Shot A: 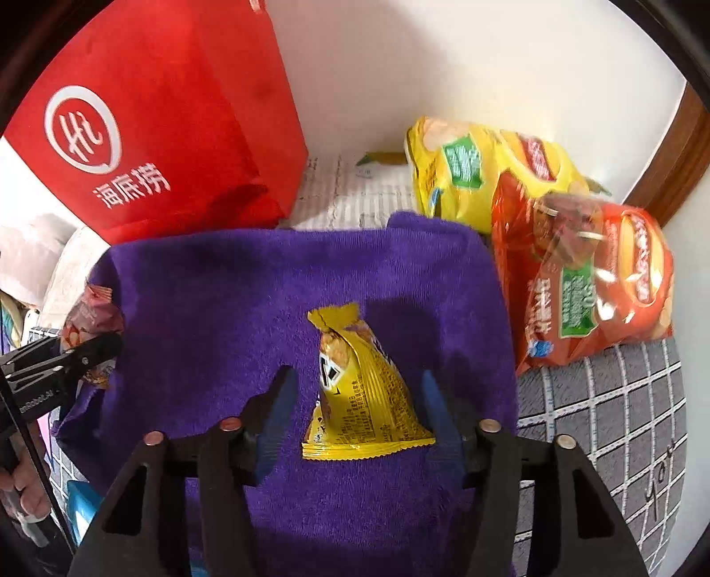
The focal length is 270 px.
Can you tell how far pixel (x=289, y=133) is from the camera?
18.5 centimetres
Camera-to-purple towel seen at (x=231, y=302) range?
17.2 centimetres
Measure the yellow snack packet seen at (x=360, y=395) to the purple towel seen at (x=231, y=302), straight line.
11.9 centimetres
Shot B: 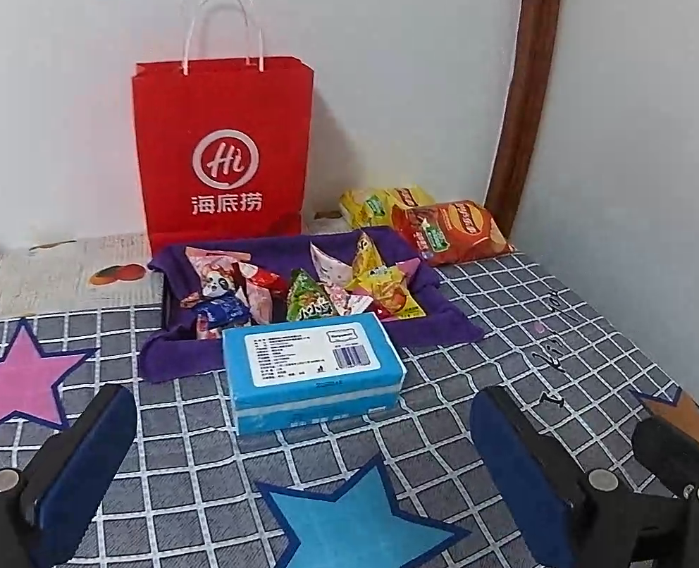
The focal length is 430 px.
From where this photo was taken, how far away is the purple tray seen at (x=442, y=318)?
49.3 centimetres
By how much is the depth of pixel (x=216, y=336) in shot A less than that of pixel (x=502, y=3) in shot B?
48.2 centimetres
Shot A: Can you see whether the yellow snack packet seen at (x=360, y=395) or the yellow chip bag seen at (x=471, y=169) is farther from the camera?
the yellow chip bag
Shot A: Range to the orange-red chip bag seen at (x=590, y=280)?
11.6 centimetres
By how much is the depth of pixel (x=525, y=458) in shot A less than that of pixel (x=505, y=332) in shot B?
46.5 centimetres
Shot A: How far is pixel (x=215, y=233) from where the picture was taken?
16.7 centimetres
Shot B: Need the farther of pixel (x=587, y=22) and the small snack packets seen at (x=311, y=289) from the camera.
pixel (x=587, y=22)
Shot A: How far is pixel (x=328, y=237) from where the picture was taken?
15.8 centimetres
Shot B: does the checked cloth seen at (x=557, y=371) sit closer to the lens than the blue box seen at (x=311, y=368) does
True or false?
false
